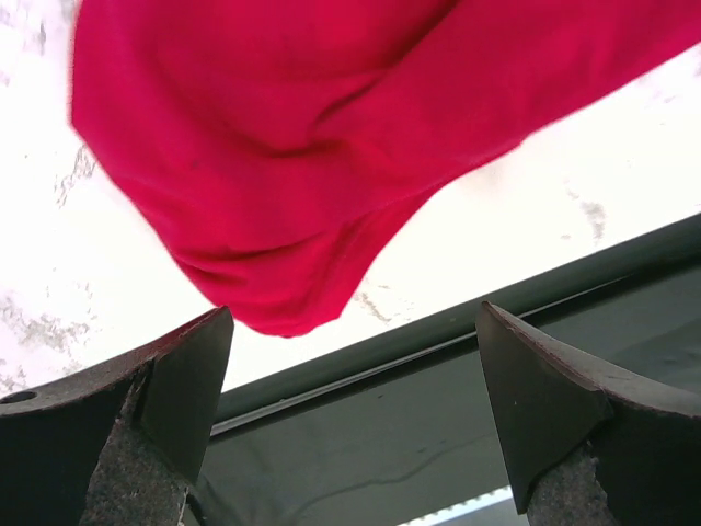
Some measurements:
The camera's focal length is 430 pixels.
Query: Depth of the point at (315, 168) from the viewer in centimeters? No need to be exact. Leave out the unit.
Result: 22
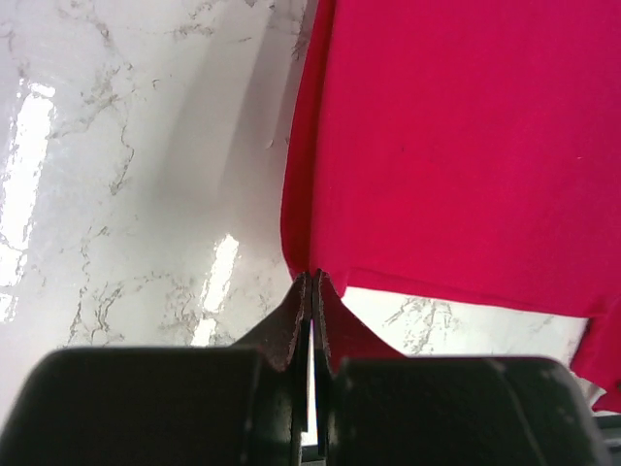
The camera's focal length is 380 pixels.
Query: Depth of the point at (463, 117) from the viewer in centimeters? No need to be exact. Leave out the unit.
Result: 24
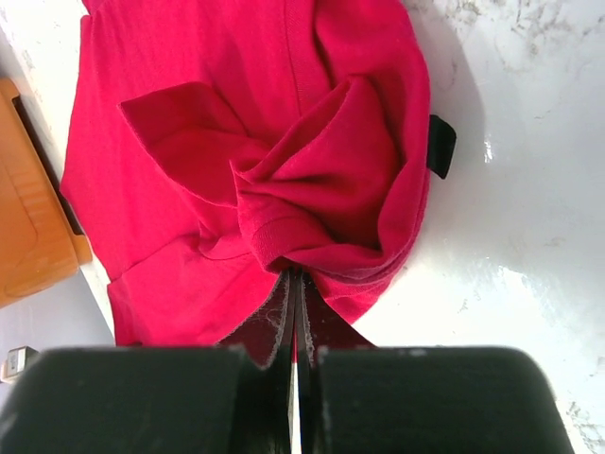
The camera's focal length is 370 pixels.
Query: Depth of the point at (81, 274) from the viewer in centimeters? No need to be exact. Leave out the unit.
Result: 82
